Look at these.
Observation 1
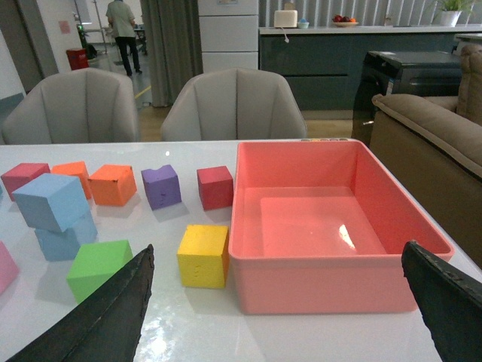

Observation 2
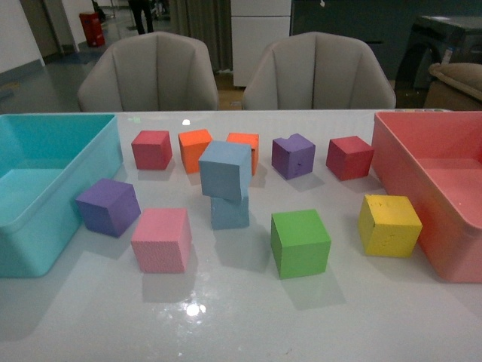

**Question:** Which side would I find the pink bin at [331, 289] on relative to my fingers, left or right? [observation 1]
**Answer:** right

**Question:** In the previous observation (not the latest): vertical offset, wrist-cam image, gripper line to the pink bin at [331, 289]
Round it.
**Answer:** down: 8 inches

